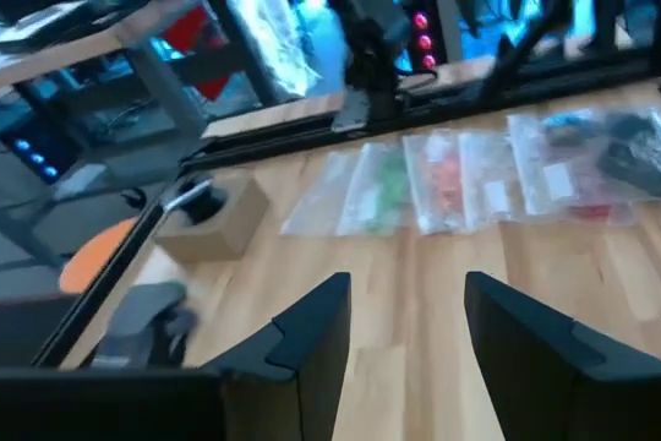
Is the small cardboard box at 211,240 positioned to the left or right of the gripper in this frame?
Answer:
left
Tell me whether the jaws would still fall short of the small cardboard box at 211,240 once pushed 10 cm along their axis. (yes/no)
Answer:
Yes
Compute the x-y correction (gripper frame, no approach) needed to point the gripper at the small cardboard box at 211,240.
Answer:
20.6 cm left; 12.3 cm down
